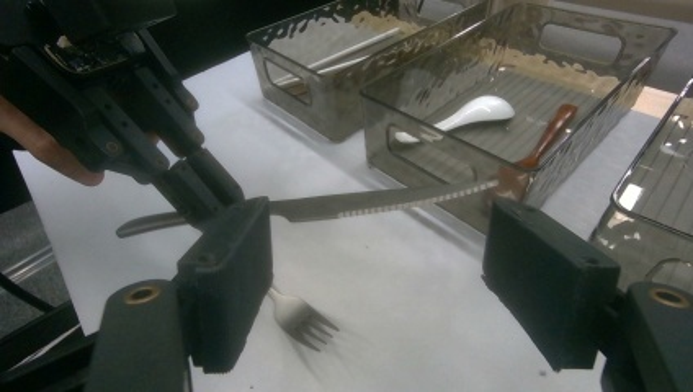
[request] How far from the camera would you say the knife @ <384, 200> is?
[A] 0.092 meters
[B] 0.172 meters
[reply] B
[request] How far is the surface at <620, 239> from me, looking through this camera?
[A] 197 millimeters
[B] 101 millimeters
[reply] A
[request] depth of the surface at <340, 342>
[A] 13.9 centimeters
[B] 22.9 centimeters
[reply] B
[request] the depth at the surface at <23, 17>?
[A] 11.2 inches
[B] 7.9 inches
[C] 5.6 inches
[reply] C
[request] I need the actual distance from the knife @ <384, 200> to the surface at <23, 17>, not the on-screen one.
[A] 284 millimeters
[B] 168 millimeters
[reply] B
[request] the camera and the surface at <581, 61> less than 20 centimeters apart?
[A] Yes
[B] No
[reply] B
